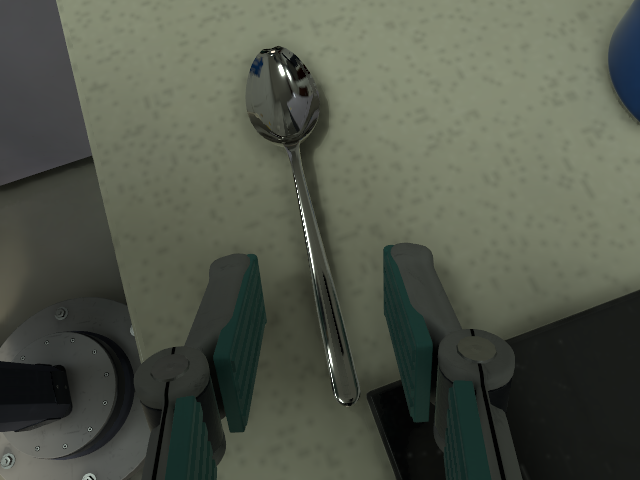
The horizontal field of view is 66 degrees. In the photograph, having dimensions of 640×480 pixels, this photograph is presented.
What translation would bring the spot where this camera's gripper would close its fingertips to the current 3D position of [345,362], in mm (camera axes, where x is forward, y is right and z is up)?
(31, 8, -22)

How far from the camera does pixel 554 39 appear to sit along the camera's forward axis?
0.204m

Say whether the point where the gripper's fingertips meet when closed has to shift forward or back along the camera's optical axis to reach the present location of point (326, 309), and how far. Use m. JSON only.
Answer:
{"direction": "forward", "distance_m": 0.035}

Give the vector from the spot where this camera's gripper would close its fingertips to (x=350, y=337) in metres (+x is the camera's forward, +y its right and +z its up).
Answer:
(0.036, 0.010, -0.014)

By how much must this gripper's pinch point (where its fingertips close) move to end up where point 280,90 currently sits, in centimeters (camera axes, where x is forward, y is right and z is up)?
(6.4, -1.7, 8.1)

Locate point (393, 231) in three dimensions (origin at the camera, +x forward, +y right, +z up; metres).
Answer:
(0.182, 0.027, 0.003)

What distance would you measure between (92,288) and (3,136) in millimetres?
332

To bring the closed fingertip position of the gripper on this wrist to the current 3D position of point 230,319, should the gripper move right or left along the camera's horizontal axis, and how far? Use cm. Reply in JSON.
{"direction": "left", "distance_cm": 2.2}

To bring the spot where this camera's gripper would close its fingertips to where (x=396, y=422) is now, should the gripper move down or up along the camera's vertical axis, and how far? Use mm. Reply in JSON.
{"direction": "down", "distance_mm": 38}

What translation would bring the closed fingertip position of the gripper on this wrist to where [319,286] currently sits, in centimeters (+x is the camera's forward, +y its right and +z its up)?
(3.6, -0.1, 0.4)

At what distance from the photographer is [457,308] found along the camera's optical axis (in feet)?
0.566

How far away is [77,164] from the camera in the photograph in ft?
3.608

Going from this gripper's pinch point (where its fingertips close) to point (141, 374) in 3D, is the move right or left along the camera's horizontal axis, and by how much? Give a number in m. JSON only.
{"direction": "left", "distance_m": 0.037}

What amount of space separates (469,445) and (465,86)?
6.17 inches

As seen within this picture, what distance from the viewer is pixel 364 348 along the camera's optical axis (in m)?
0.170

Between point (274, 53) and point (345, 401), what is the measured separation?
0.448 feet

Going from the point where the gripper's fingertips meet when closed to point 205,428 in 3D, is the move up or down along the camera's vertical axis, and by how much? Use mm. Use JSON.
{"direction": "down", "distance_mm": 18}

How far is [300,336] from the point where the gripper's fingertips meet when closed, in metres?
0.040

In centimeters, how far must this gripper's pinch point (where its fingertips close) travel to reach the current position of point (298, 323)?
4.0

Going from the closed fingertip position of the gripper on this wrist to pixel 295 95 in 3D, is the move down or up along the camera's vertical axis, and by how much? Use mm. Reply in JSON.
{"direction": "up", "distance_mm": 78}
